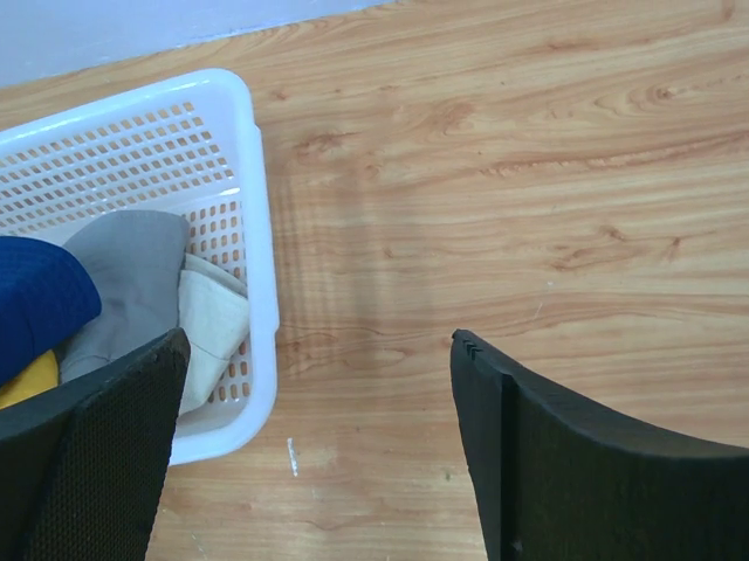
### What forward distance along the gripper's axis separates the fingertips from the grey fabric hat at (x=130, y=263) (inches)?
6.7 in

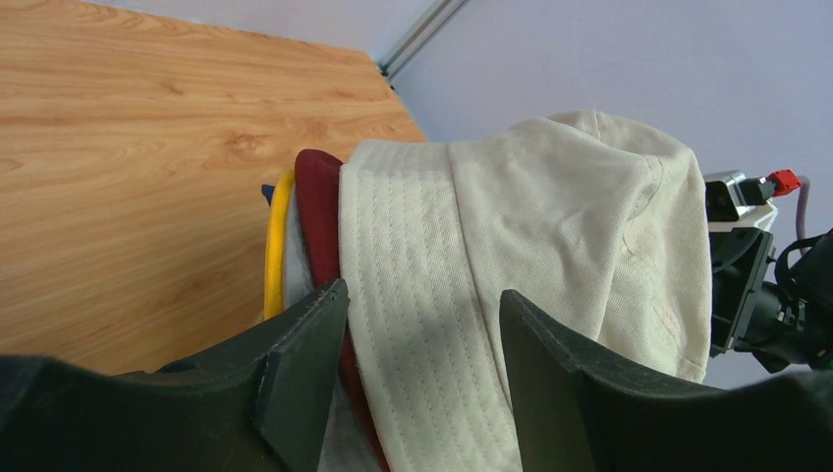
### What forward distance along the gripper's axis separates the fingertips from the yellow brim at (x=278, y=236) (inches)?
0.9 in

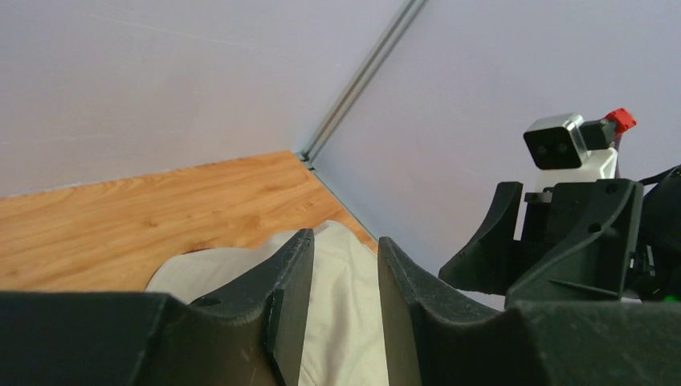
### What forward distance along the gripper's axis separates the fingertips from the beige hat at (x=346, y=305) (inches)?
0.3 in

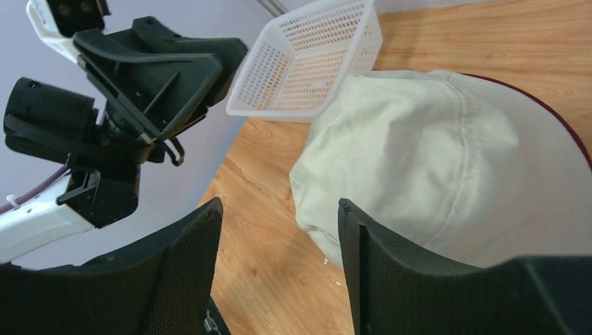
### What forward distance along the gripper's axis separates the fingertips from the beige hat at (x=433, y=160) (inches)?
1.2 in

